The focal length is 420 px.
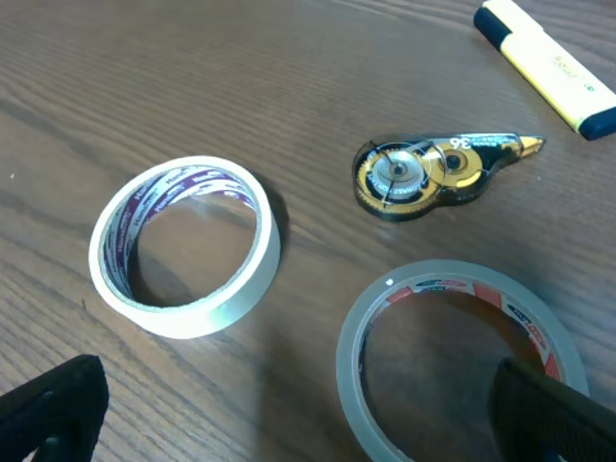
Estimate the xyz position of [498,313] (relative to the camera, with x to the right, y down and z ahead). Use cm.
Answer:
(8.3, 3.6, 18.3)

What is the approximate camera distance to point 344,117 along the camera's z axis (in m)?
0.25

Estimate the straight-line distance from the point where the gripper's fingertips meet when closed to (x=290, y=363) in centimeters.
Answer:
9.2

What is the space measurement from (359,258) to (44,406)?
0.499 ft

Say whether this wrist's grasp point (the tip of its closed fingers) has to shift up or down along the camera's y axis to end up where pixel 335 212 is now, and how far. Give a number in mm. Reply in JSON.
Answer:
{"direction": "up", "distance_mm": 44}

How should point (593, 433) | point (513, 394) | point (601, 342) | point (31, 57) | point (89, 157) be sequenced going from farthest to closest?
point (31, 57) > point (89, 157) > point (601, 342) > point (513, 394) > point (593, 433)

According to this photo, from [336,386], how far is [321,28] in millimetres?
244

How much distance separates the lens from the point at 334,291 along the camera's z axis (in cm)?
19.8

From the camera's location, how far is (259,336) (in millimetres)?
191

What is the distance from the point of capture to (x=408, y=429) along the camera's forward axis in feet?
0.54

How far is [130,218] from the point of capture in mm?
218

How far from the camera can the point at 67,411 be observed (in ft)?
0.26

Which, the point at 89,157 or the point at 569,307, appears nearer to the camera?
the point at 569,307

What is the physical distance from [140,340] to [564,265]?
20.0 cm

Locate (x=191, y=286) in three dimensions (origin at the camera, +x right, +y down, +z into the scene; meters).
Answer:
(-0.058, 0.028, 0.208)

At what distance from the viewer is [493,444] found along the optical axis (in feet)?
0.52

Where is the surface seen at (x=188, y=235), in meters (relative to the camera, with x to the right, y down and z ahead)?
(-0.065, 0.002, 0.224)

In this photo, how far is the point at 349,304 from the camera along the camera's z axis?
194 mm

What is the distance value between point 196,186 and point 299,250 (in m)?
0.07

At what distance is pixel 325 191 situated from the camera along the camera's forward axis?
0.23 metres

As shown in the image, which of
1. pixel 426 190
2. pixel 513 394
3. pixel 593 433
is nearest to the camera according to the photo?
pixel 593 433

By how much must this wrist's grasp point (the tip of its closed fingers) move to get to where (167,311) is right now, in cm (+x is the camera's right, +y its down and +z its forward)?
(-5.7, 0.1, 8.2)

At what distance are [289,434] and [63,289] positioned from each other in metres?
0.14

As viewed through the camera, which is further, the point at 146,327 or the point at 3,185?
the point at 3,185

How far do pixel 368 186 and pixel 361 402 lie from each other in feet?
0.34

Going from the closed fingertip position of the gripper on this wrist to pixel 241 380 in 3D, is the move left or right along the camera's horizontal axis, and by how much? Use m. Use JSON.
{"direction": "left", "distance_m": 0.025}

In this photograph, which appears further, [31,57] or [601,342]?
[31,57]
